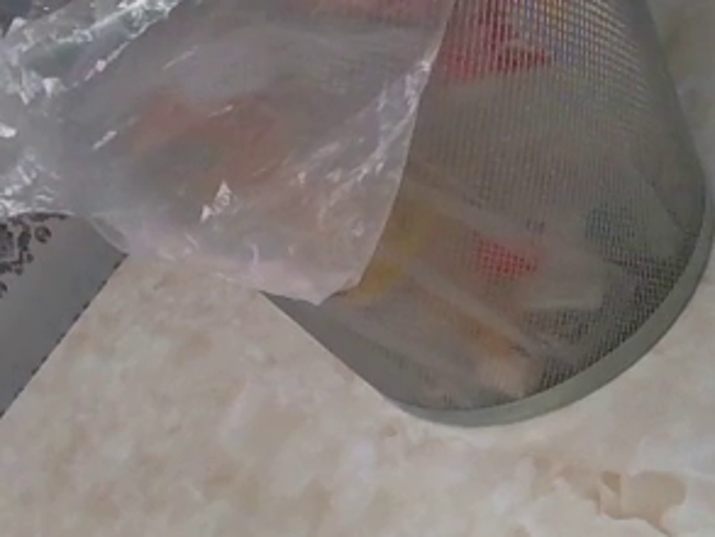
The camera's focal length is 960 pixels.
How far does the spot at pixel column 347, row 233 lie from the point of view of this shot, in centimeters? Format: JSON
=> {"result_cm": 33.7}
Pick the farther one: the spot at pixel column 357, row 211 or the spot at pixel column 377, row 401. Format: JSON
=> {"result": "spot at pixel column 377, row 401"}
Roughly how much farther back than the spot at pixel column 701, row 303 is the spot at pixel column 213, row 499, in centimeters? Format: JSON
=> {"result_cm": 9.7}
